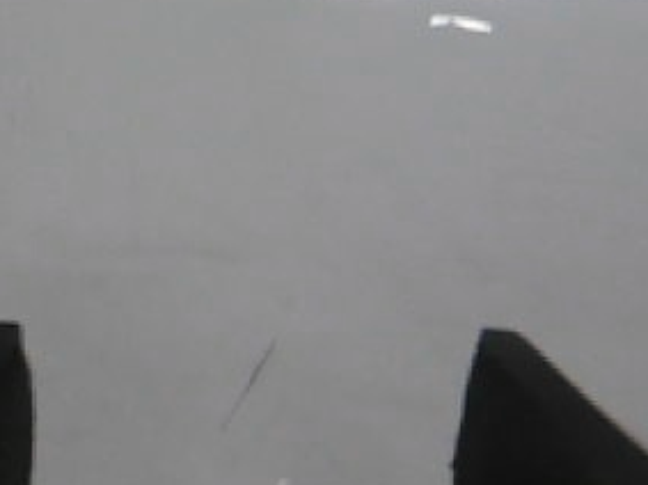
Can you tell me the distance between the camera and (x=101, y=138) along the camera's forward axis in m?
0.211

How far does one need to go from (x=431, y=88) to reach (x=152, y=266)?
63 millimetres

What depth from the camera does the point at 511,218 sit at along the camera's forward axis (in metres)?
0.214

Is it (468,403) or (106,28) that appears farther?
(106,28)

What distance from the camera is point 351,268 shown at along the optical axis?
21.1cm

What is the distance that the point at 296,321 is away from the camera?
209 millimetres

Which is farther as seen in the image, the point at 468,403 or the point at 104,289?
the point at 104,289

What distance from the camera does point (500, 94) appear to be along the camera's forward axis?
0.713 feet

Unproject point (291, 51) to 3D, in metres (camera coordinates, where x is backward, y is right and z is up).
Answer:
(-0.216, -0.006, 0.037)

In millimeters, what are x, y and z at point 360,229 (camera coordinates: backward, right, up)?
(-212, 7, 2)

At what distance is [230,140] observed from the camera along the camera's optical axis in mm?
212

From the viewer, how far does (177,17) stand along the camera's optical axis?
0.705ft

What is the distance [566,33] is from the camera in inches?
8.66

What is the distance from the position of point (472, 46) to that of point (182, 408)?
0.087 m

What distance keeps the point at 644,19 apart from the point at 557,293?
57 millimetres

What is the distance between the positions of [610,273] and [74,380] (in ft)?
0.326

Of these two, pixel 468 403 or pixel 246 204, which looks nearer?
pixel 468 403

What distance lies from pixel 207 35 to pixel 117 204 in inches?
1.46

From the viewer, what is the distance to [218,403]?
0.206 m

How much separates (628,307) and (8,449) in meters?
0.138

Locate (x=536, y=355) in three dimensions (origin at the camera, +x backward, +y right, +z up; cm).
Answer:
(-11.1, 2.0, -1.0)
